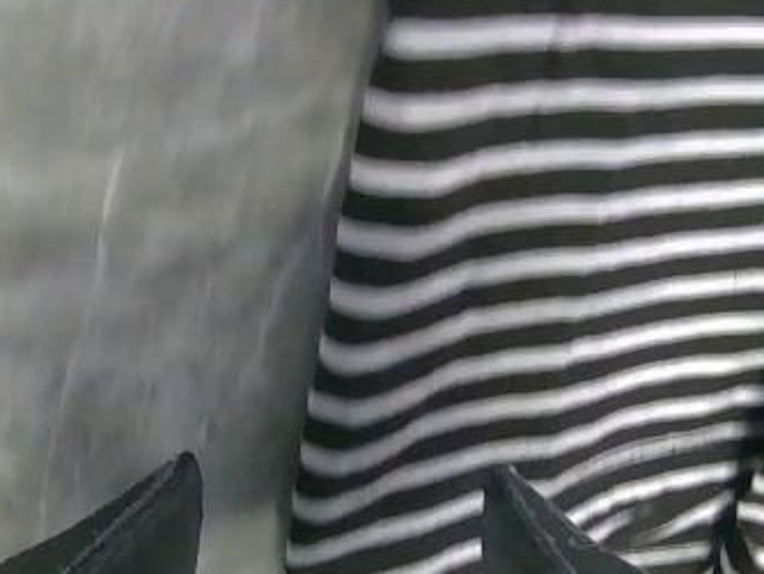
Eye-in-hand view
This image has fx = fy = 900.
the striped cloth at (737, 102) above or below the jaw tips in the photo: Above.
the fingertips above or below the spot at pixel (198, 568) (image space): Above.
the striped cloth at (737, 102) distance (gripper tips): 10.2 centimetres.
